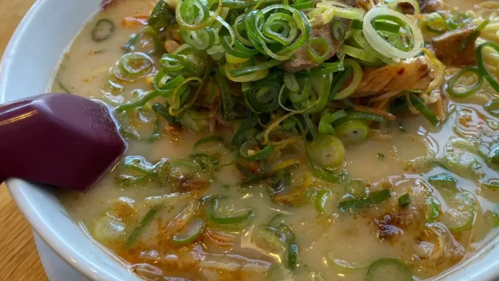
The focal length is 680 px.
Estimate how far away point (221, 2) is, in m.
0.250
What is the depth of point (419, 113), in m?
0.259
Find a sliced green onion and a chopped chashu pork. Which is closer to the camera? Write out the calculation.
Sliced green onion: at (384, 40), depth ≈ 24.7 cm
Chopped chashu pork: at (457, 46), depth ≈ 27.5 cm
Comparison: 24.7 < 27.5
Closer: sliced green onion
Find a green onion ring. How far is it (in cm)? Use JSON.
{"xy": [486, 73], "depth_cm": 27.0}
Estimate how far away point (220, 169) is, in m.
0.245
